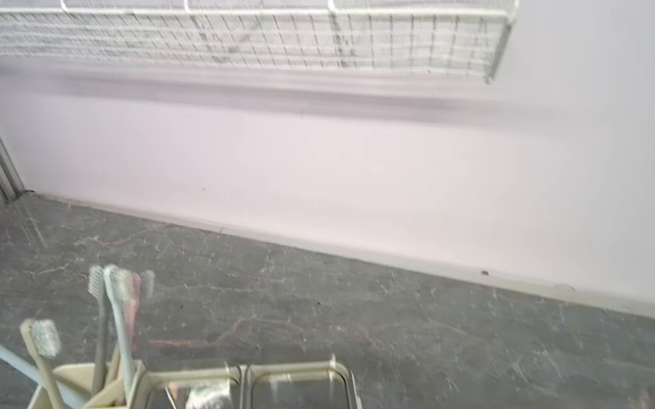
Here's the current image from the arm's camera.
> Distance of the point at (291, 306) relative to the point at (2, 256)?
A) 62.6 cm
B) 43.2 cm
B) 43.2 cm
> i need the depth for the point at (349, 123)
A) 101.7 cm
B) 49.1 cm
B) 49.1 cm
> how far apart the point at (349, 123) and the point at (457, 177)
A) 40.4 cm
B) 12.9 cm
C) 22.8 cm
B) 12.9 cm
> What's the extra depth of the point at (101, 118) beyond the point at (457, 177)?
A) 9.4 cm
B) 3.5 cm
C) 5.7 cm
A) 9.4 cm
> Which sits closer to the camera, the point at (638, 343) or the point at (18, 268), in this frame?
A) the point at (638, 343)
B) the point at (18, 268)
A) the point at (638, 343)
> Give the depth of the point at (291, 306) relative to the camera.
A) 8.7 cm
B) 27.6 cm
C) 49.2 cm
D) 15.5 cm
C) 49.2 cm
